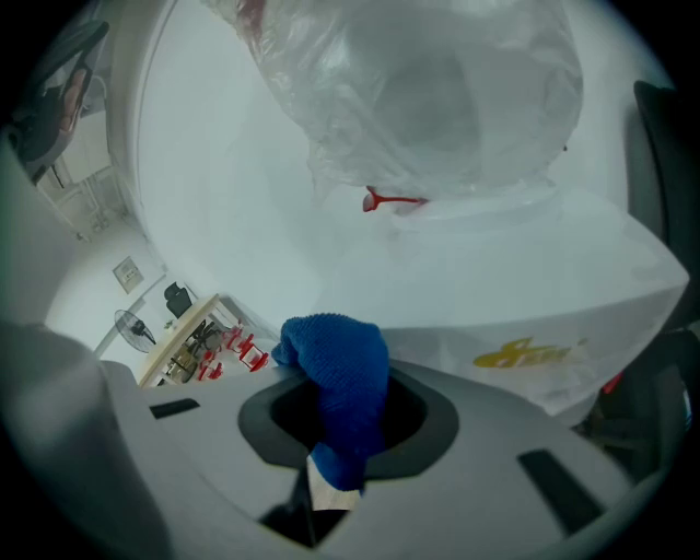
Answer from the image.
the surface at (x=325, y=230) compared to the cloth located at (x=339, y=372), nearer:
cloth located at (x=339, y=372)
